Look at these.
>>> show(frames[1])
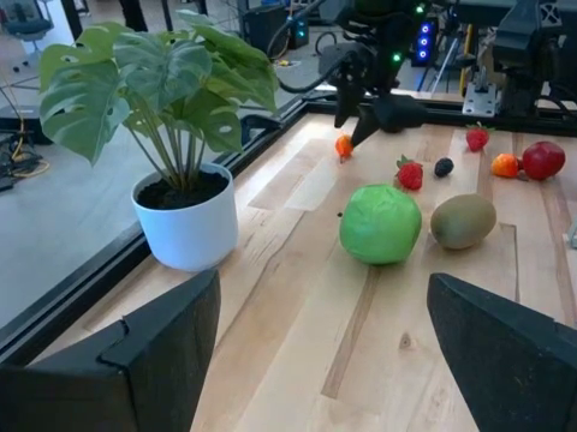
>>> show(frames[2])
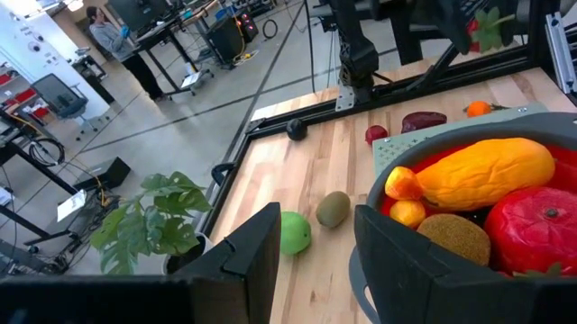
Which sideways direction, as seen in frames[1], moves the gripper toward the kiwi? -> right
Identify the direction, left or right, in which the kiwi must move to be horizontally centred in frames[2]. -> left
